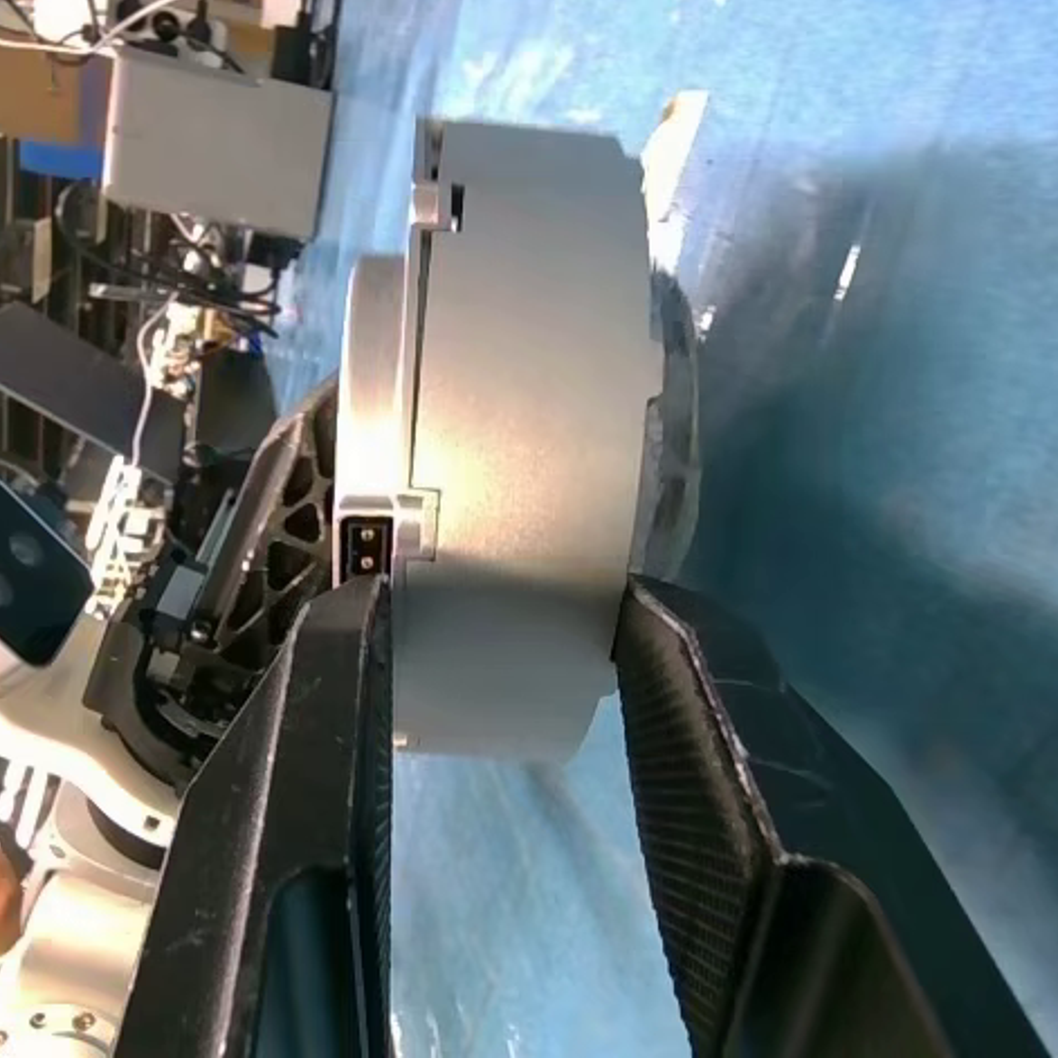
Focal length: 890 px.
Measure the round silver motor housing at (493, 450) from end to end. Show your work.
Physical size ≈ 7.6 cm
Endpoints: (463, 753), (526, 129)
Size in pixels = √((526 - 463)² + (753 - 129)²) = 627 px
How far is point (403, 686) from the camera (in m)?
0.101
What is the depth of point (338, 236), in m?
0.567
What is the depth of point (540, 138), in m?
0.106
